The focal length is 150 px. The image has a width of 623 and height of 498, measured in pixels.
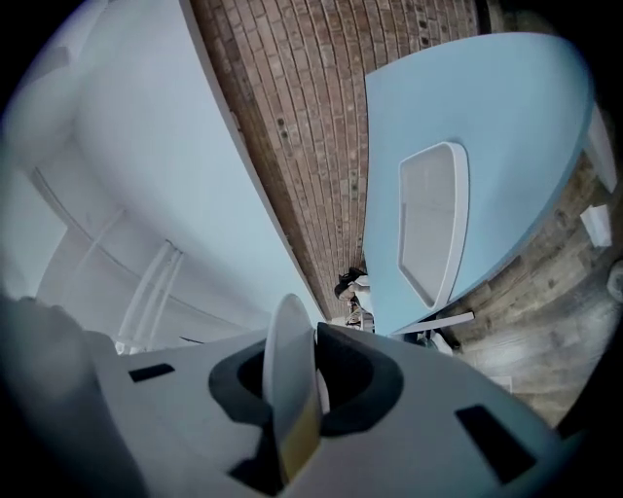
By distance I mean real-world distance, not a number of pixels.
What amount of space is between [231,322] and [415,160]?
10.472 ft

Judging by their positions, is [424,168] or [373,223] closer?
[424,168]

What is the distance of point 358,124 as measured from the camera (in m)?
0.595

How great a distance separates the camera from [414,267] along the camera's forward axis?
0.353 m

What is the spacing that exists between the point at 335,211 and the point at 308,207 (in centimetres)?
20.2

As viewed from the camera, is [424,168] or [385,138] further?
[385,138]

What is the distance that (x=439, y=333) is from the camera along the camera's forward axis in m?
0.896

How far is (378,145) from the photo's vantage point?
0.525 meters

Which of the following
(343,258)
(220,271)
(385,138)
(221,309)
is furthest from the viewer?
(221,309)

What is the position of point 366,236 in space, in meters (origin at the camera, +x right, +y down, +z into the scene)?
(0.419, -0.114, 1.078)

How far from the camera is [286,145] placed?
2.333ft

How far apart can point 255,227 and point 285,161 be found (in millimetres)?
510

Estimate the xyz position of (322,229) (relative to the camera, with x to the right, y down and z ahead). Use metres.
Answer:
(0.094, -0.189, 1.210)

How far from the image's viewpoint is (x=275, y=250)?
1264 mm

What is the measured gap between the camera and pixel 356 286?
1282mm

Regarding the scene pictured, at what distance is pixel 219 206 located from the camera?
90.4 centimetres

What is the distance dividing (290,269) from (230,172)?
1.058 metres
